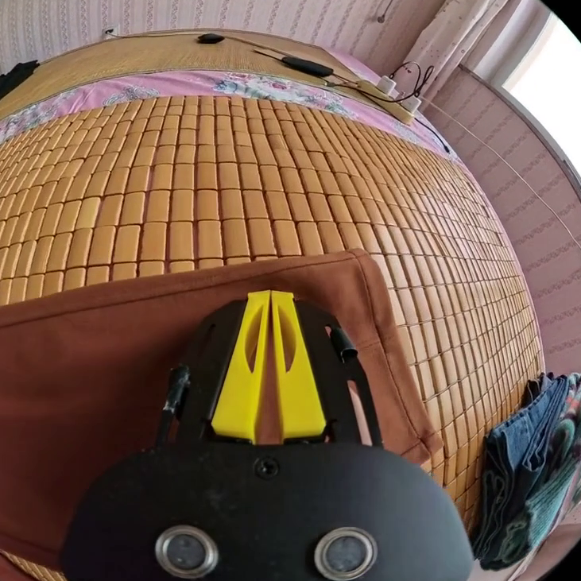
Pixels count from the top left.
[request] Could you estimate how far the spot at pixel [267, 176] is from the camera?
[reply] About 8 in.
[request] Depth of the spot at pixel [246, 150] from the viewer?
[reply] About 9 in.
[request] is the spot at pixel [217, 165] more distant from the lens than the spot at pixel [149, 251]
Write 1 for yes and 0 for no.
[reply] 1
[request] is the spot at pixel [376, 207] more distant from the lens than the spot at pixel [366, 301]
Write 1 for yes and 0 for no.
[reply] 1
